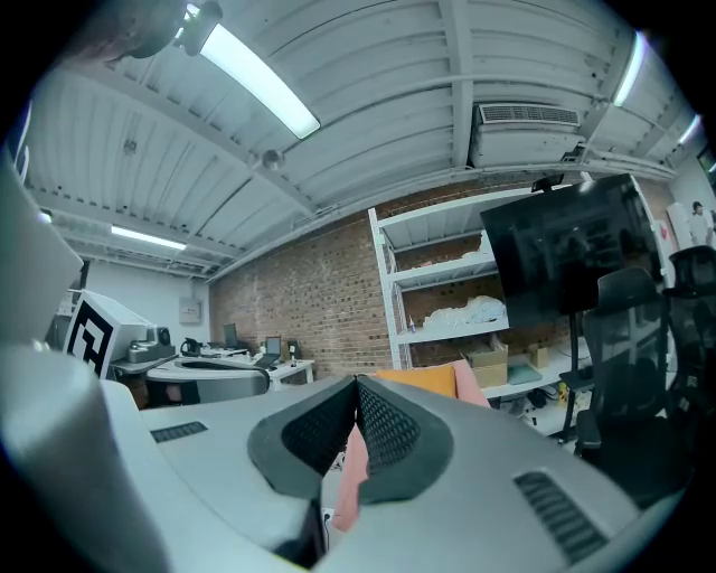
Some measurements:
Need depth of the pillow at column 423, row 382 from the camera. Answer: 0.72 m
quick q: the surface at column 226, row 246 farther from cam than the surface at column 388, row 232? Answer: Yep
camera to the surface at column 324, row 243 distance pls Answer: 2.17 m
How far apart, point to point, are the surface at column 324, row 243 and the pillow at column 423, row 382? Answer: 1.95 m
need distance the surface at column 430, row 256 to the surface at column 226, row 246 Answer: 3.49 m
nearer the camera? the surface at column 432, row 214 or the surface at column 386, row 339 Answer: The surface at column 432, row 214
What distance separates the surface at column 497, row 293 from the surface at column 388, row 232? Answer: 1.20 m
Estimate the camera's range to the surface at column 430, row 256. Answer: 1.64 m
